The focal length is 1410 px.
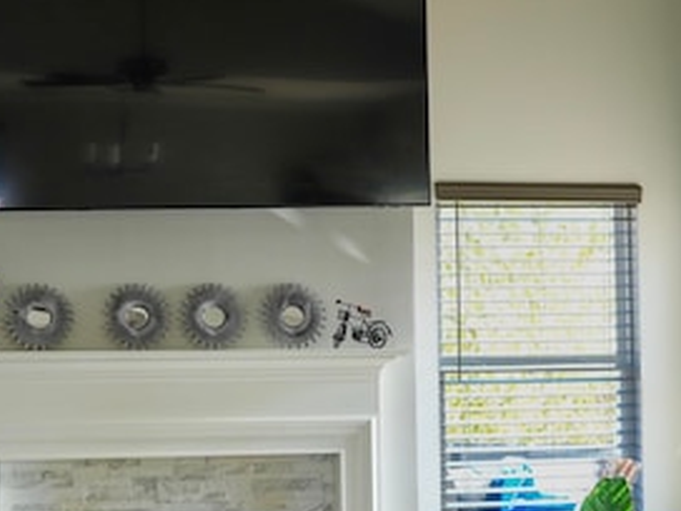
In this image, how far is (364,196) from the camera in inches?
199

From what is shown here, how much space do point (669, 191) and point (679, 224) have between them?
15cm

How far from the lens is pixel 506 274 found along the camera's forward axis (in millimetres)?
5983

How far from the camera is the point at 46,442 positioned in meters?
5.00

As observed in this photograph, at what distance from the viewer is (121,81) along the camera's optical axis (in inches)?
196

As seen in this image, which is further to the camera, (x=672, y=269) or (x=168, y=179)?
(x=672, y=269)

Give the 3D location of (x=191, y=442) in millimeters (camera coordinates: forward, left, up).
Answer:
(5060, 534, -670)

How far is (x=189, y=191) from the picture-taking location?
4.99 meters

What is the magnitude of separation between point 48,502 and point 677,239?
288 cm

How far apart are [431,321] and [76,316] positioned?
5.08 ft

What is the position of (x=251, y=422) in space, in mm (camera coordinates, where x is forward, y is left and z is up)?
(5079, 320, -600)

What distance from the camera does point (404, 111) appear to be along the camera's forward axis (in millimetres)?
5098

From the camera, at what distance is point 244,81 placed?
5030mm

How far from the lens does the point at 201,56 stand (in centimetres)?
501

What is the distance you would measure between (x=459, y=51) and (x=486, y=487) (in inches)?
72.4

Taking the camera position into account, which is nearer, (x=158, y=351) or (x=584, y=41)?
(x=158, y=351)

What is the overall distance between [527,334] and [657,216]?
78cm

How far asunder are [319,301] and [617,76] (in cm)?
185

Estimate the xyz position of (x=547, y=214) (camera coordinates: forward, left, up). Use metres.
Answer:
(6.04, -0.88, 0.18)

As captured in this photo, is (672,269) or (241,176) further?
(672,269)

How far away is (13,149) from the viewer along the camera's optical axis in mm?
4912
